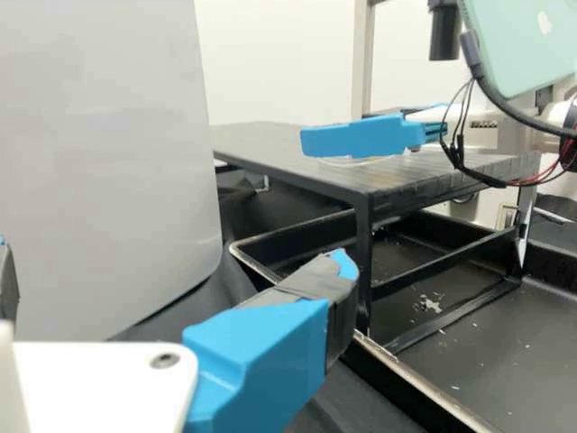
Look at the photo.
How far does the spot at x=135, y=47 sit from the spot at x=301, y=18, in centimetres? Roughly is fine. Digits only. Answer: 99
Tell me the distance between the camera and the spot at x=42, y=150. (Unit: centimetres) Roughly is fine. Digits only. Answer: 31
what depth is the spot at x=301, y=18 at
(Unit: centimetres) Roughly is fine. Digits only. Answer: 123
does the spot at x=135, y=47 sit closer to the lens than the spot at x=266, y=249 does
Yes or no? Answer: Yes.
